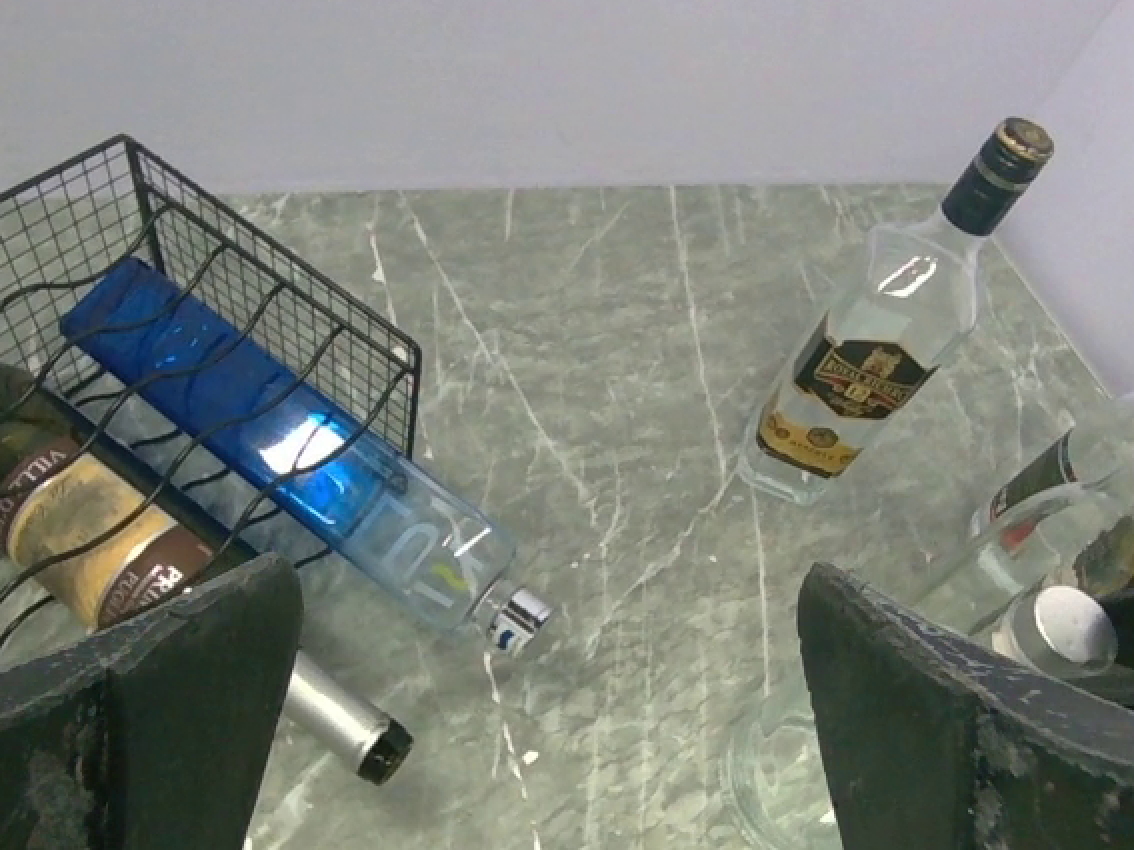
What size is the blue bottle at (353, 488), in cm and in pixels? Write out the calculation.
Physical size ≈ 31.0 cm
Edge pixels: (96, 286), (536, 633)
Apparent size = √((536 - 96)² + (633 - 286)²) = 560 px
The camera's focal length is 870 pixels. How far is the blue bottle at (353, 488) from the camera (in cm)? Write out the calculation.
Distance = focal length × physical size / apparent size = 870 × 31.0 / 560 = 48.2 cm
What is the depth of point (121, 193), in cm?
61.1
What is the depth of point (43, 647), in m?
0.435
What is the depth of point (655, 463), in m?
0.595
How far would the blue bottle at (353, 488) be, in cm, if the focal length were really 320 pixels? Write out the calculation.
Distance = focal length × physical size / apparent size = 320 × 31.0 / 560 = 17.7 cm
